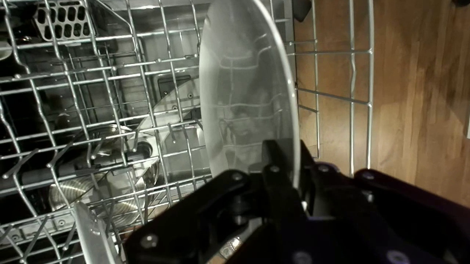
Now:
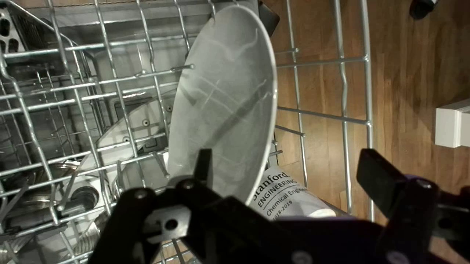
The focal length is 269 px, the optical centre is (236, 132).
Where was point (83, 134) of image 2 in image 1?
[130, 104]
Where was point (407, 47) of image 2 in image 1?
[445, 35]
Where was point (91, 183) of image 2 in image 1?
[147, 139]
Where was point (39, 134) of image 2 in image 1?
[96, 102]
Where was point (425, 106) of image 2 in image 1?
[459, 98]
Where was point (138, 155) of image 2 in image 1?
[183, 120]
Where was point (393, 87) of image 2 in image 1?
[426, 77]
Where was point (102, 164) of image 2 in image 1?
[156, 125]
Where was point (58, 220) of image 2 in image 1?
[127, 163]
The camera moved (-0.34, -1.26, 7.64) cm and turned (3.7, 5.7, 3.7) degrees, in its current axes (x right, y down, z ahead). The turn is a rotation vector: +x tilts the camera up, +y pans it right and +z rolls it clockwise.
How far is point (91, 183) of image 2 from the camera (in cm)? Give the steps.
Match in image 1: (147, 139)
Lens distortion: small
Without the rotation = (147, 139) rotated by (-3.7, -5.7, -3.7) degrees = (117, 164)
Disparity in x = 117 - 91 = 26 px
Pixels from centre = 117 - 236 = -119 px
Depth = (focal length * move right - pixels from centre * move ahead) / disparity = (269 * (-0.34) - (-119) * 7.64) / 26 = (-91.46 - (-909.16)) / 26 = 817.7 / 26 = 31.5 cm
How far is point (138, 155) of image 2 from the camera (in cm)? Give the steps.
Match in image 1: (183, 120)
Lens distortion: small
Without the rotation = (183, 120) rotated by (-3.7, -5.7, -3.7) degrees = (154, 142)
Disparity in x = 154 - 138 = 16 px
Pixels from centre = 154 - 236 = -82 px
Depth = (focal length * move right - pixels from centre * move ahead) / disparity = (269 * (-0.34) - (-82) * 7.64) / 16 = (-91.46 - (-626.48)) / 16 = 535.02 / 16 = 33.4 cm
